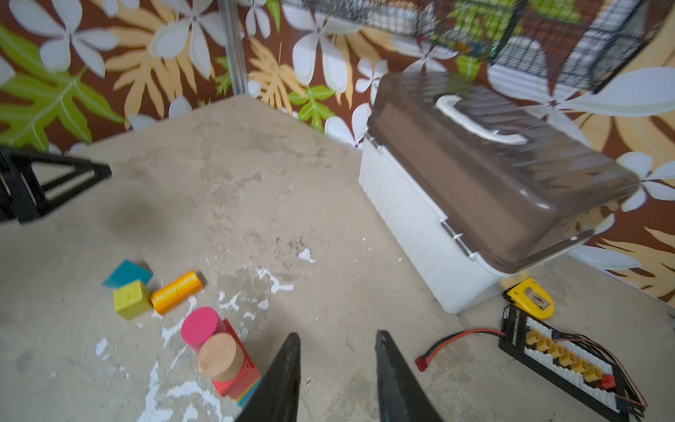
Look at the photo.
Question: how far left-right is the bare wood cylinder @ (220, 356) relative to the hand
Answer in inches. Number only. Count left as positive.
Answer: +3.5

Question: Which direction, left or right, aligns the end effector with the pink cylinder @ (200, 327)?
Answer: left

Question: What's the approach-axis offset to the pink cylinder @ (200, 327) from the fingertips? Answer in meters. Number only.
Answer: 0.079

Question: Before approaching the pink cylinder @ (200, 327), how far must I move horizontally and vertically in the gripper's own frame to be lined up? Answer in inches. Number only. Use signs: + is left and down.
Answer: [+4.5, +3.5]

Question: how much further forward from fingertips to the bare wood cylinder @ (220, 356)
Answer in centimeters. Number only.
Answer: 5.7

